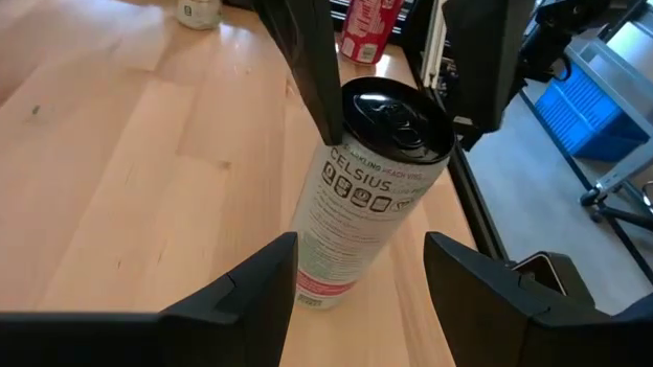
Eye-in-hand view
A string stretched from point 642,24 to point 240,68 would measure 277.1 cm.
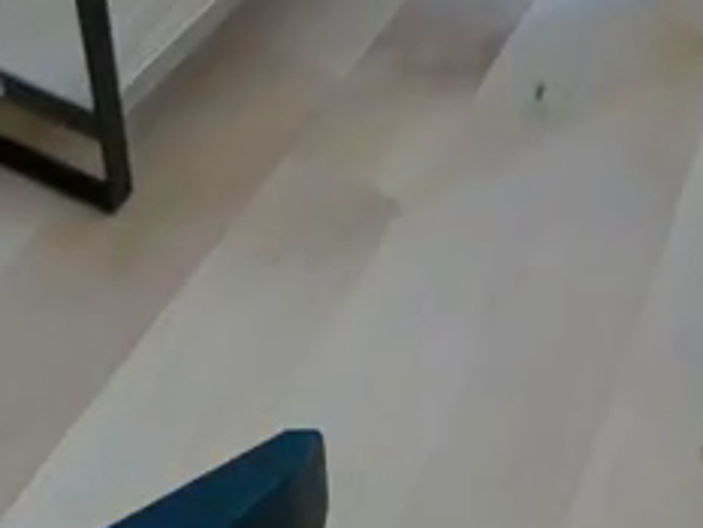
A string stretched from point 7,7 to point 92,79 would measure 5.4 cm.
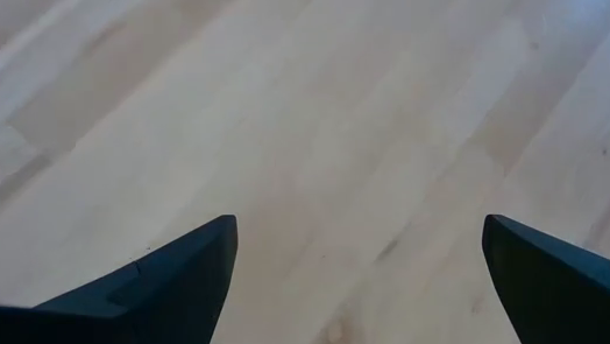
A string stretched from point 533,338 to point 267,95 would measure 26.7 cm.
